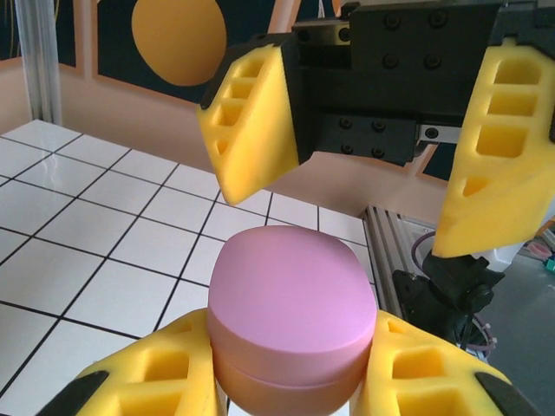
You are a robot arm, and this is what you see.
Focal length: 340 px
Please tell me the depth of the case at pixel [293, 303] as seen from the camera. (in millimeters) 72 mm
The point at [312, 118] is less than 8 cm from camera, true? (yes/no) No
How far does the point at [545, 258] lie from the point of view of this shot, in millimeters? 800 mm
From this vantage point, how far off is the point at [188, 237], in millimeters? 533 mm
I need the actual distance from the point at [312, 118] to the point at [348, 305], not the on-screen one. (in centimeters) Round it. 12 cm
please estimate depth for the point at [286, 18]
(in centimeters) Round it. 61 cm
